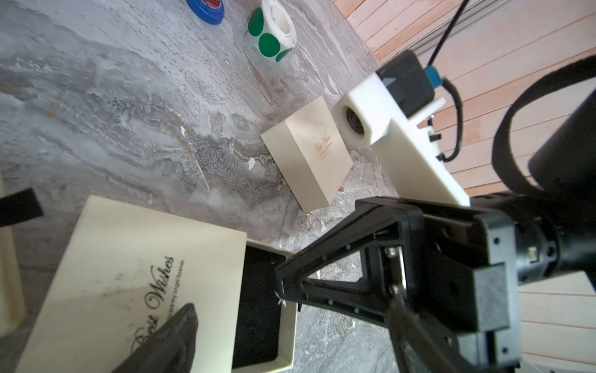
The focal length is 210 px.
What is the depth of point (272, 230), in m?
0.197
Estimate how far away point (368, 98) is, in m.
0.100
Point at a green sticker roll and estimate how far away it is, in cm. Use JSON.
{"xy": [274, 32], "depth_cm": 22.0}
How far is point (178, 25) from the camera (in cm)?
17.1
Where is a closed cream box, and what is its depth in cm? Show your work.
Location: (310, 155)
Opposite edges: (290, 115), (335, 194)
Size in pixels = √((335 - 290)² + (194 - 115)²) = 91 px
Real size ≈ 8.9 cm
Distance from the camera = focal length × real size / size in pixels = 210 × 8.9 / 91 = 20.5 cm
